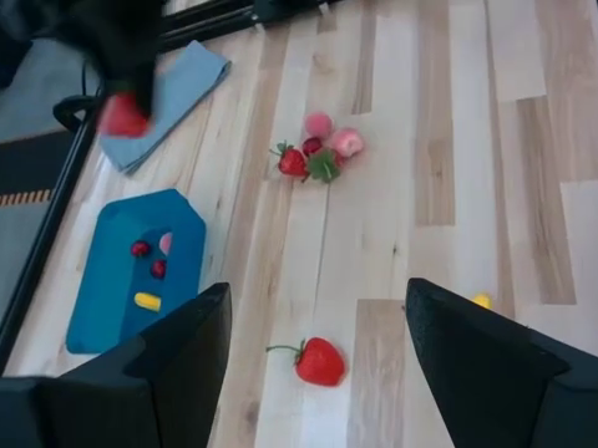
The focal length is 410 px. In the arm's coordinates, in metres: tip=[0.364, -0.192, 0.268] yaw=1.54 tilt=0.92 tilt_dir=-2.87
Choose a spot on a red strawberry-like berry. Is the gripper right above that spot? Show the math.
Red strawberry-like berry: at (318, 359)
Going straight down, the gripper lands at: (412, 403)
Offset right in the image ~ -0.072 m
Offset up in the image ~ 0.036 m
Image right, in the arm's axes = (cos(yaw), sin(yaw)) = (cos(1.54), sin(1.54)) = (0.031, 1.000)
Image up, in the arm's axes = (-sin(yaw), cos(yaw)) = (-1.000, 0.031)
Move = offset right * image right + offset up * image up = -0.072 * (0.031, 1.000) + 0.036 * (-1.000, 0.031) = (-0.038, -0.071) m
Goal = tip + move = (0.364, -0.192) + (-0.038, -0.071) = (0.326, -0.263) m
Length of the move = sqrt((-0.038)**2 + (-0.071)**2) = 0.081 m
Lined up (within 0.02 m)? 0.081 >= 0.02, so no
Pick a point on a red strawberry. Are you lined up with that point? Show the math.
Red strawberry: at (123, 123)
Going straight down, the gripper lands at: (412, 403)
Offset right in the image ~ -0.147 m
Offset up in the image ~ 0.161 m
Image right, in the arm's axes = (cos(yaw), sin(yaw)) = (cos(1.54), sin(1.54)) = (0.031, 1.000)
Image up, in the arm's axes = (-sin(yaw), cos(yaw)) = (-1.000, 0.031)
Move = offset right * image right + offset up * image up = -0.147 * (0.031, 1.000) + 0.161 * (-1.000, 0.031) = (-0.166, -0.142) m
Goal = tip + move = (0.364, -0.192) + (-0.166, -0.142) = (0.198, -0.334) m
Length of the move = sqrt((-0.166)**2 + (-0.142)**2) = 0.218 m
Lined up (within 0.02 m)? 0.218 >= 0.02, so no
